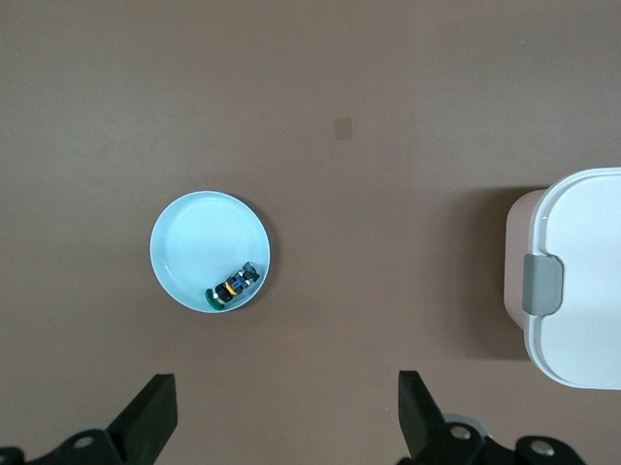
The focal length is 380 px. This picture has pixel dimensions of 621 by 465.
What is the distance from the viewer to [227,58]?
0.539 meters

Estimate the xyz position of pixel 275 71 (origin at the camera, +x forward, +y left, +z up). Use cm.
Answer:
(53.5, 5.5, 23.7)

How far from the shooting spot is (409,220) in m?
0.544

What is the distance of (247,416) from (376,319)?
26.5 centimetres

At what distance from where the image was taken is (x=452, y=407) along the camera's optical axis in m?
0.574

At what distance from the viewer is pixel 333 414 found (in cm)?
59.3

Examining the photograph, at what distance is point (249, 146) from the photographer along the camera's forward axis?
0.553 meters

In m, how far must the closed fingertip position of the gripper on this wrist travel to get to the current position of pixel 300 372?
0.452

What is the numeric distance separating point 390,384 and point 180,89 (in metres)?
0.546

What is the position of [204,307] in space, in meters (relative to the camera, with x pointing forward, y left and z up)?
(0.572, 0.167, -0.108)

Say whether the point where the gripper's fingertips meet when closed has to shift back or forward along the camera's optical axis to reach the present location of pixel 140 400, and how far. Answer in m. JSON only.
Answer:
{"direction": "back", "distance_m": 0.038}

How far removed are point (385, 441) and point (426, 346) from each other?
170mm

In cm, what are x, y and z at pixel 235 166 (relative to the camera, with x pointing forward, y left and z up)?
(55.8, 11.6, 10.5)

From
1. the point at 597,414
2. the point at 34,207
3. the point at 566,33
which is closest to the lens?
the point at 566,33

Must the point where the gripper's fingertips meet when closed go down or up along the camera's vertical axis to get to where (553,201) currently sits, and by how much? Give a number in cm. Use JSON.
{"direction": "up", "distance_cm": 9.8}

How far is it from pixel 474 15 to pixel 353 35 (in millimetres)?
164

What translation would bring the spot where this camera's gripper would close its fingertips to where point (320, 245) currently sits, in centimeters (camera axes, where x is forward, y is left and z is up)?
(39.7, -2.1, 4.9)

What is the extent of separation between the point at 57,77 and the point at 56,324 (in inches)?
15.44

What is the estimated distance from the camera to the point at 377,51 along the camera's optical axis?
20.45 inches

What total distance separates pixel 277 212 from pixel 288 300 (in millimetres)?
136

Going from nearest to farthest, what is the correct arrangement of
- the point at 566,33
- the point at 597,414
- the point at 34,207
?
1. the point at 566,33
2. the point at 597,414
3. the point at 34,207

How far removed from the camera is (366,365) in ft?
1.897

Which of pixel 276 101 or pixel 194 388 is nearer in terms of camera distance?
pixel 276 101

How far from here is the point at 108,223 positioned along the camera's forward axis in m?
0.589

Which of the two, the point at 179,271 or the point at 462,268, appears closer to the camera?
the point at 462,268

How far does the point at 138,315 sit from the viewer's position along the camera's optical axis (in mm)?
604

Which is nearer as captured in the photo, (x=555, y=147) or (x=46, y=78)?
(x=555, y=147)
